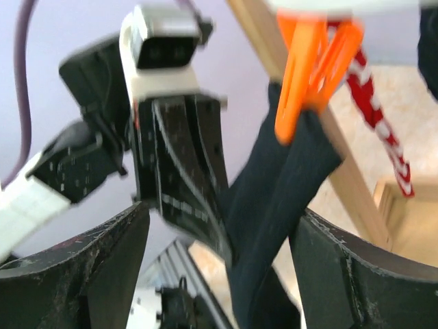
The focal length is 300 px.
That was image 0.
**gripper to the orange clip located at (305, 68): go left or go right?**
Right for the orange clip located at (305, 68).

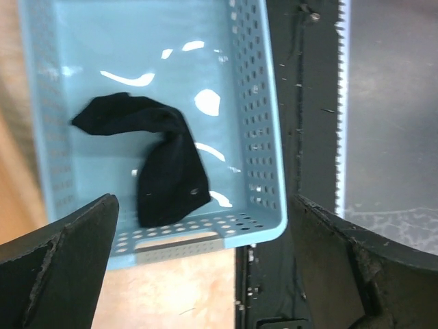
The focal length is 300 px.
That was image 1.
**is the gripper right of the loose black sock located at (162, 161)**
Yes.

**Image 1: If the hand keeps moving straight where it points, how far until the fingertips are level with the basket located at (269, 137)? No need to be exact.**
5 inches or so.

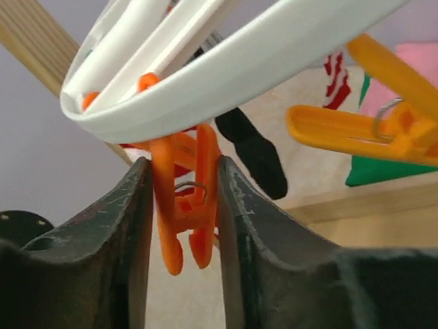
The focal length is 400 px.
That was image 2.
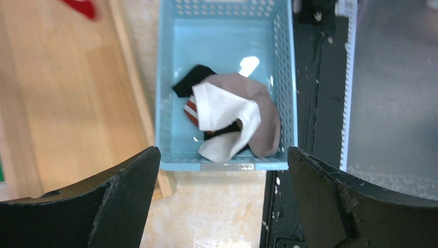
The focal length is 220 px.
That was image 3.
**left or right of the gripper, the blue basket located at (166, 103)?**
Left, no doubt.

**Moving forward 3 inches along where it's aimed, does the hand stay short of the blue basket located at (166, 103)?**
Yes.

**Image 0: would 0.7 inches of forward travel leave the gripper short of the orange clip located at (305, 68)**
Yes.

